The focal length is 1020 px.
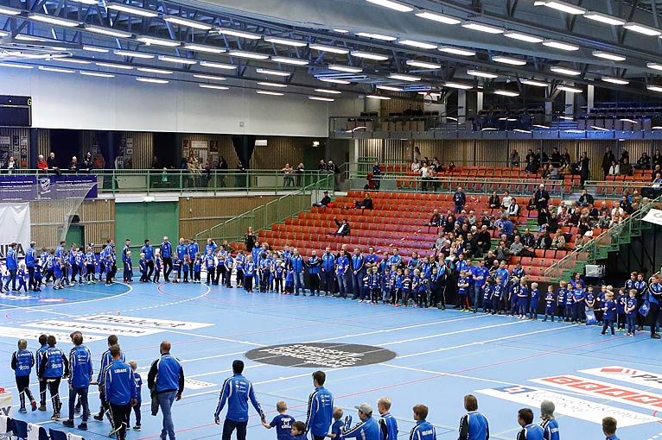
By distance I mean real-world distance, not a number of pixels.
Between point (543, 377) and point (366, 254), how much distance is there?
60.7 ft

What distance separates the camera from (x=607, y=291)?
107 ft

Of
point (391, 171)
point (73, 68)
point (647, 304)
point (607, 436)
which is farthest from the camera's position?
point (391, 171)

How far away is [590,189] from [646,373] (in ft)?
75.5

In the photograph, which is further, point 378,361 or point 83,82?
point 83,82

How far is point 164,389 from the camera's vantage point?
17658mm

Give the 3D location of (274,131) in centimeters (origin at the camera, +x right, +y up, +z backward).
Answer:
(-312, 501, -5951)

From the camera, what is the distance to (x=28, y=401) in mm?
21062

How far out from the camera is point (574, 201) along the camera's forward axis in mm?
44454

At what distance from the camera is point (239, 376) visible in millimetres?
15959

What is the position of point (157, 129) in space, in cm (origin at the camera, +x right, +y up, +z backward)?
(-878, 458, -5426)

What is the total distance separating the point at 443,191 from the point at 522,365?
27.2 m

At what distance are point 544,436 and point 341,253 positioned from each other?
100ft

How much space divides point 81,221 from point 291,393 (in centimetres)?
2966

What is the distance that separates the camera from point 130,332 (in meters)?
30.4

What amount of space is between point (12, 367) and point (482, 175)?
3584cm

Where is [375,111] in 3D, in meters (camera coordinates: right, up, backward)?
(2.84, 6.67, -63.76)

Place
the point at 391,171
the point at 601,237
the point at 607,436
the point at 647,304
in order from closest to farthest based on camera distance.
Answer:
1. the point at 607,436
2. the point at 647,304
3. the point at 601,237
4. the point at 391,171

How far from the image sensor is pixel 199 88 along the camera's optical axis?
183 feet

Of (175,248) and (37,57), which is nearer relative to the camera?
(37,57)

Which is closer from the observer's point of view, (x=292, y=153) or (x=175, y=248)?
(x=175, y=248)

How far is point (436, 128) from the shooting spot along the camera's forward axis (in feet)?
188

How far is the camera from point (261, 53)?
156 feet
